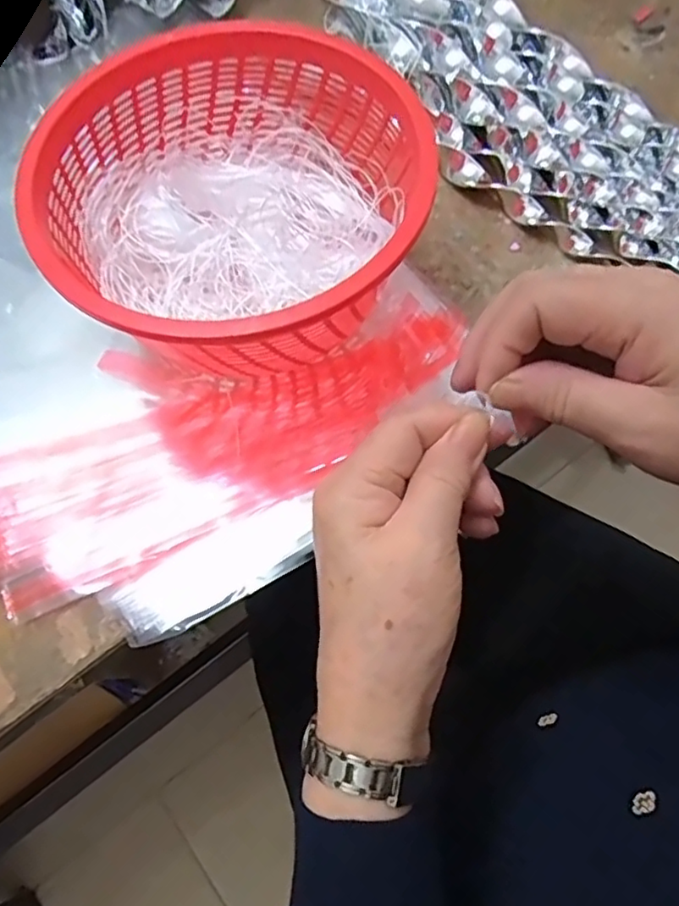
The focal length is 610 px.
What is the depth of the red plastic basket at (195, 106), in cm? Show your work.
Opposite edges: (14, 192), (437, 192)
Physical span ≈ 21.1 cm
Span in the image = 437 - 14 = 423 px
Depth = focal length · physical span / span in the image = 610 · 21.1 / 423 = 30.4 cm
